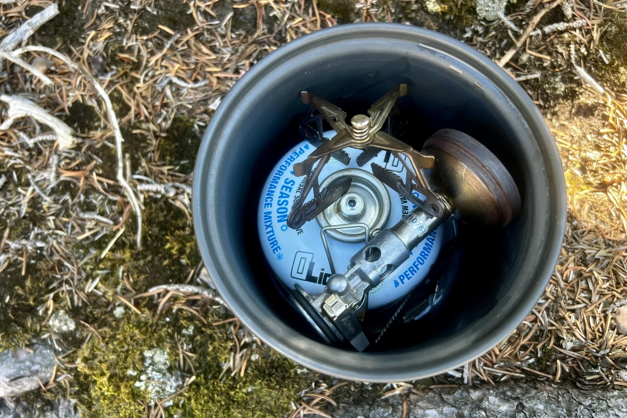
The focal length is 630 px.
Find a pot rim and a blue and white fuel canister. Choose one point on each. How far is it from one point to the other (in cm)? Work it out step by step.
Pot rim: at (300, 341), depth ≈ 21.8 cm
Blue and white fuel canister: at (342, 242), depth ≈ 28.2 cm
Offset in the image plane ≈ 3.6 cm
Depth offset = 28.2 − 21.8 = 6.4 cm
Straight-line distance = √(offset in the image plane² + depth offset²) = √(3.6² + 6.4²) = 7.3 cm
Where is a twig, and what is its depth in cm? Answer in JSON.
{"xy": [113, 124], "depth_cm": 29.6}
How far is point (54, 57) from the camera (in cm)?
30.4
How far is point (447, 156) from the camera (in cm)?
23.8
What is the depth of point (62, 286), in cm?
28.9
